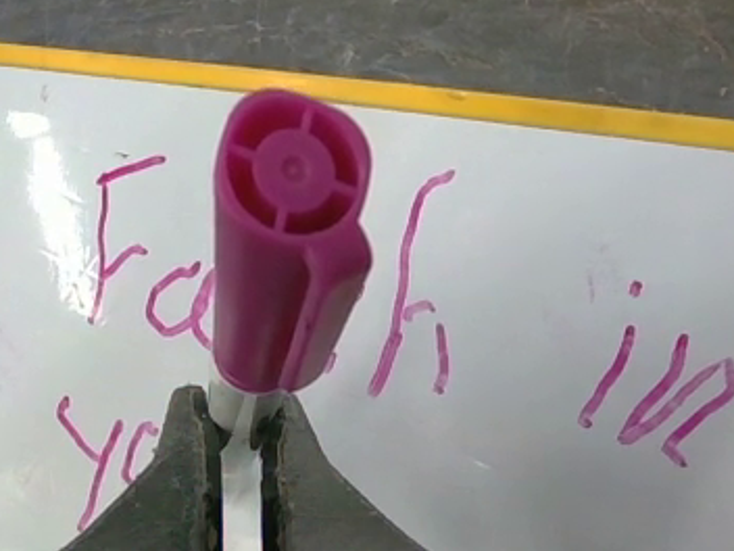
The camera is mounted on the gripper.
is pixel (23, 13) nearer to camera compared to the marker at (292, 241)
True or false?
False
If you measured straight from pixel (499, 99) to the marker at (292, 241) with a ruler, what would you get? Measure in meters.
Roughly 0.124 m
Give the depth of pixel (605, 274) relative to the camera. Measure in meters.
Roughly 0.178 m
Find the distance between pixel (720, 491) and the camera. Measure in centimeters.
Roughly 17.6 cm
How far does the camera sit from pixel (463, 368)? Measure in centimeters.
Roughly 18.9 cm
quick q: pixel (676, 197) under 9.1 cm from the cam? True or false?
False
